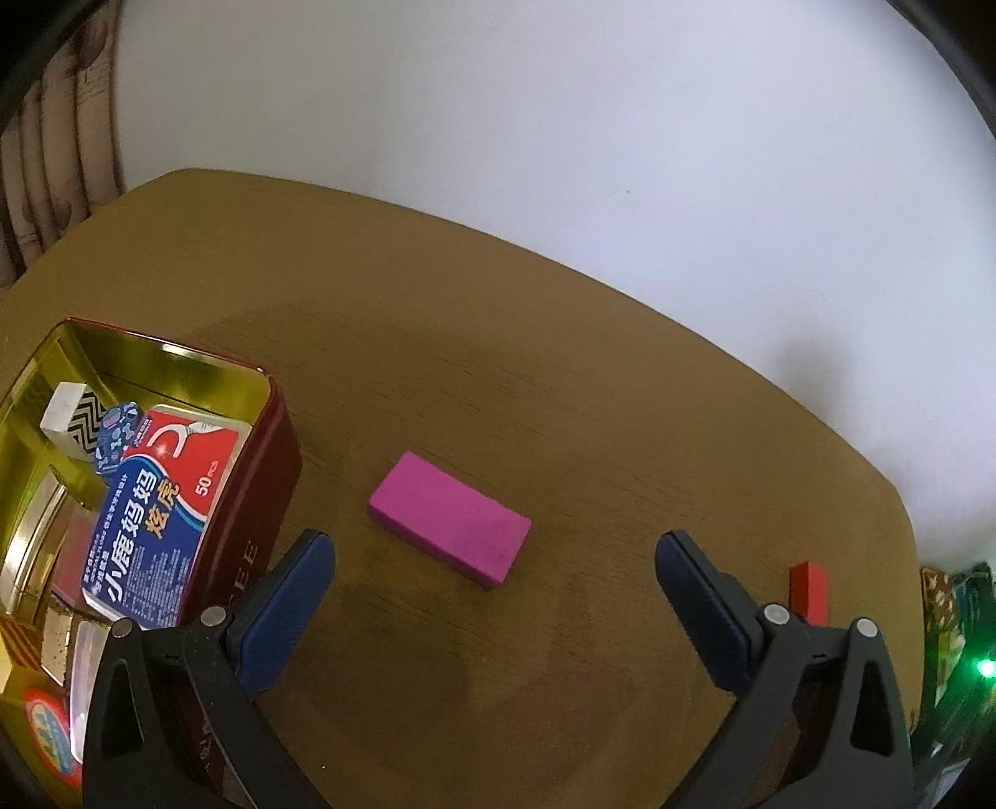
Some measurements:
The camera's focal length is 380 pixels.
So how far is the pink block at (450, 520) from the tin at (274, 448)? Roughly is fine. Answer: 73 mm
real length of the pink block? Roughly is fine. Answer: 61 mm
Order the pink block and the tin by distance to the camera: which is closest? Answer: the tin
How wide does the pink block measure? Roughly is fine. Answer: 32 mm
